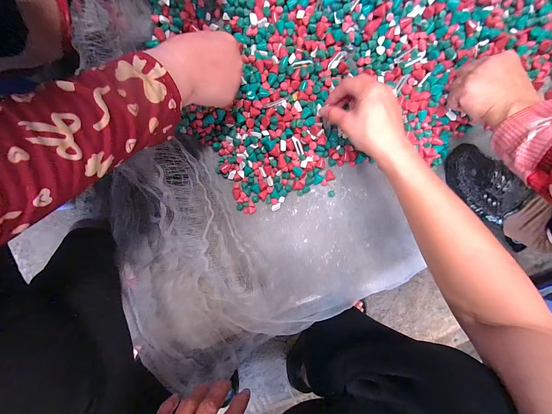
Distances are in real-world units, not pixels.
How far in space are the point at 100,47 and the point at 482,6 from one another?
0.51m

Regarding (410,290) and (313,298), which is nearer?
(313,298)

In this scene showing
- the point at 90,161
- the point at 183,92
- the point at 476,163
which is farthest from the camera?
the point at 476,163

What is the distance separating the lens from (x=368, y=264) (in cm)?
36.2

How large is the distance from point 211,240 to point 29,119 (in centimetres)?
18.9

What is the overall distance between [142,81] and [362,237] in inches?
13.16

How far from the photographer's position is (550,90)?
38.2cm

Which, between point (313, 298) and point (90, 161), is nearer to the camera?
point (90, 161)

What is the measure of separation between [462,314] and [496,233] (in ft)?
0.73

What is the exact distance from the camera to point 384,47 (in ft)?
1.17

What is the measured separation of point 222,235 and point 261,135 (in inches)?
6.35

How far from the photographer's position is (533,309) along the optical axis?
0.671 feet

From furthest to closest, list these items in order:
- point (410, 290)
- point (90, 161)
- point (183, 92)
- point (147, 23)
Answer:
point (410, 290) > point (147, 23) > point (183, 92) > point (90, 161)

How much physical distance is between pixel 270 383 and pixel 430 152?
1.919 ft

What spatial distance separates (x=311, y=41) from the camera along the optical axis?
1.140ft

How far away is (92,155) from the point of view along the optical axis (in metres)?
0.17

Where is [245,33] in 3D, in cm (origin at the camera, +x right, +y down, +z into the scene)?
(-4.5, -26.0, 35.2)

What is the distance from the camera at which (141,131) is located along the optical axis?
0.691 feet

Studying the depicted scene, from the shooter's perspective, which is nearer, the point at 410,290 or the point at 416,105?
the point at 416,105

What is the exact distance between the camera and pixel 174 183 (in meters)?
0.27

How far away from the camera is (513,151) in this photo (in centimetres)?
26.3

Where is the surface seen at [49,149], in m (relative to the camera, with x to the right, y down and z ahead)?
(-0.144, -0.036, 0.150)

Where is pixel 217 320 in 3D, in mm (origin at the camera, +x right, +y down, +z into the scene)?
(-93, 181, 374)
